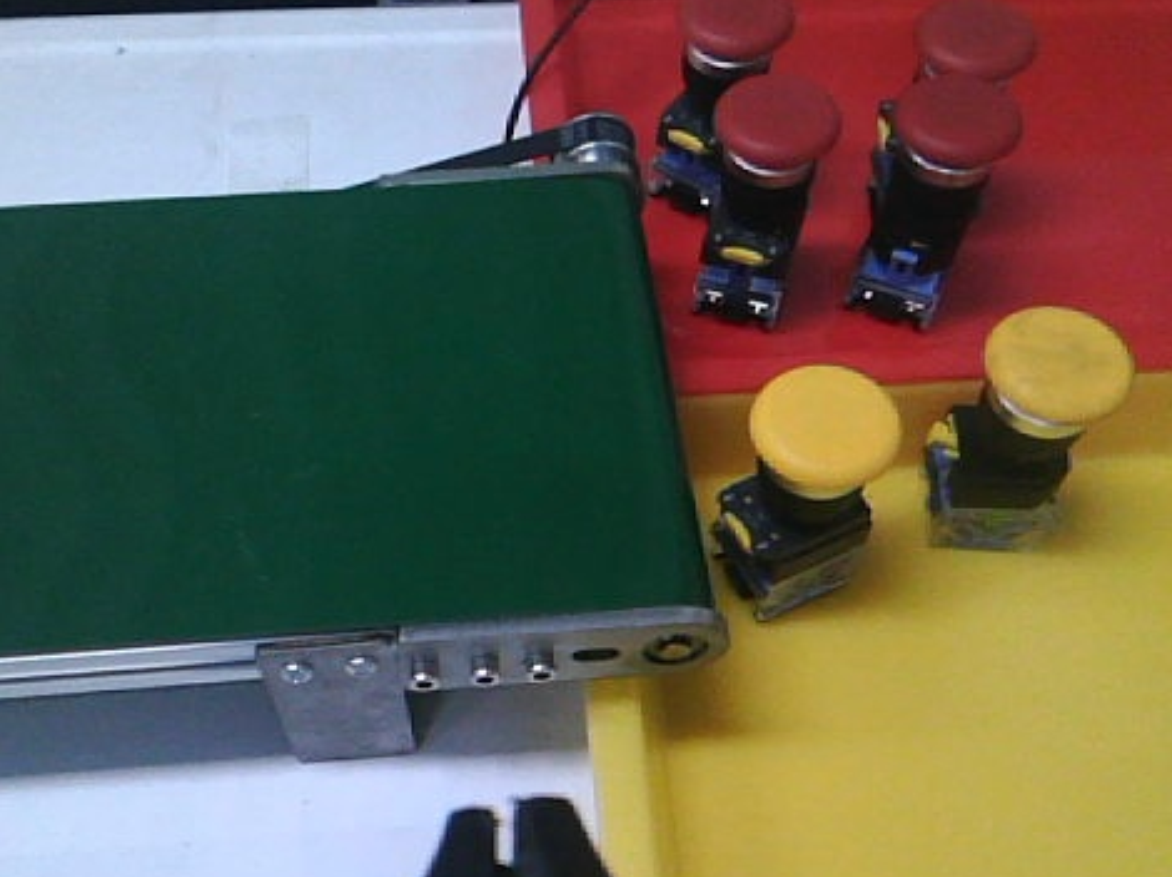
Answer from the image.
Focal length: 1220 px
**If the red tray seen at (x=1148, y=208) were shoved to the right across the picture, would it head toward the middle or the edge?**
The edge

**Which vertical edge of the picture, right or left, is nearest to the yellow tray seen at (x=966, y=835)?**
Right

